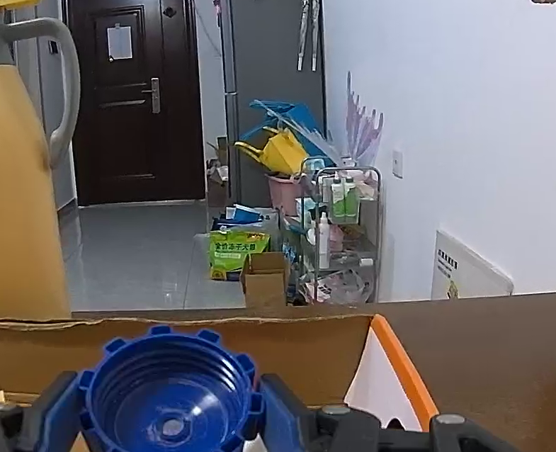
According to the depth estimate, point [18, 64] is 3.37 meters from the camera.
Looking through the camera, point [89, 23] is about 4.16 meters away.
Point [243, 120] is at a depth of 2.85 meters.
